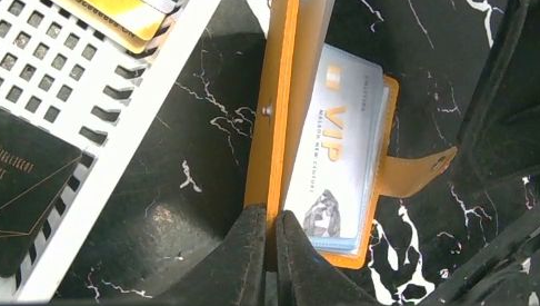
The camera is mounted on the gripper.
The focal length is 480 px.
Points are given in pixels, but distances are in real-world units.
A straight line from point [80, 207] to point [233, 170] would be 8.1 centimetres long.
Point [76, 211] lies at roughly 15.9 centimetres from the camera.
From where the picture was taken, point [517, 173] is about 19.0 centimetres away.
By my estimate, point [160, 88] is 16.8 centimetres from the camera.
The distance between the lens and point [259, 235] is 11.6 centimetres.
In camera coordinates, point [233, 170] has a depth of 22.6 centimetres.
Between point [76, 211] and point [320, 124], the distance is 11.7 centimetres.
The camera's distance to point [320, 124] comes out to 22.9 centimetres.
